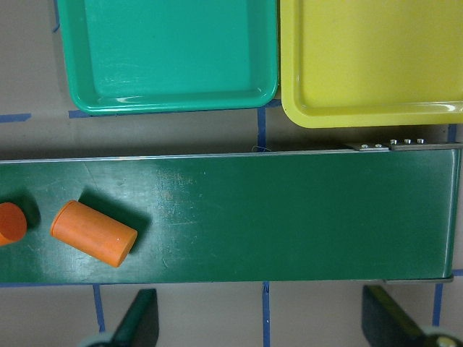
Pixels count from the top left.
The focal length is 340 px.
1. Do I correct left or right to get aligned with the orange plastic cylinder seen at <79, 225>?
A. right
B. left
B
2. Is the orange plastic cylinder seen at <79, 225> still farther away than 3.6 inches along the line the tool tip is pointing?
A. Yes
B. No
A
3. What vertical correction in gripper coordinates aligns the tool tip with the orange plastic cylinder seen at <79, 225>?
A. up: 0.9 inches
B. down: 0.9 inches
B
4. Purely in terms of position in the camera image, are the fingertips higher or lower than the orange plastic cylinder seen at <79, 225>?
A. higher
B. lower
B
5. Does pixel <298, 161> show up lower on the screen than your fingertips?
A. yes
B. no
B
